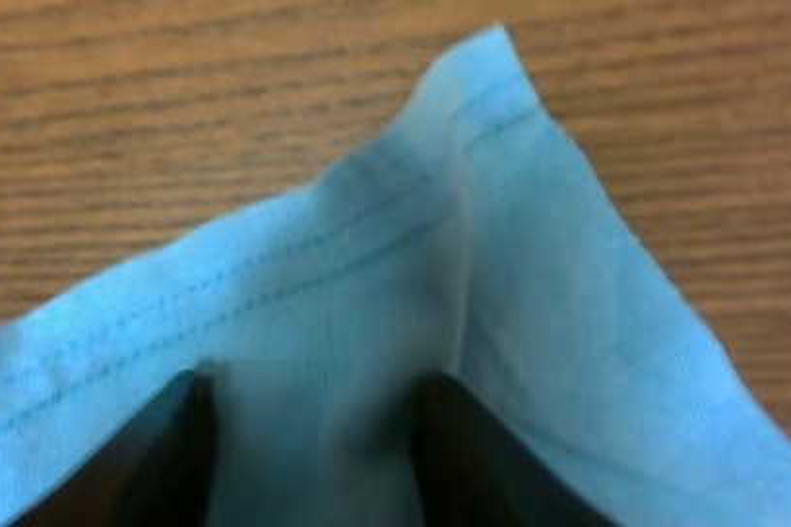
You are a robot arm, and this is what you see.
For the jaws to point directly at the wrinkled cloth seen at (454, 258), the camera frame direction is up.
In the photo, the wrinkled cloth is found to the right of the gripper.
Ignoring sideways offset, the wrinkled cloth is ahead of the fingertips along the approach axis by two centimetres.
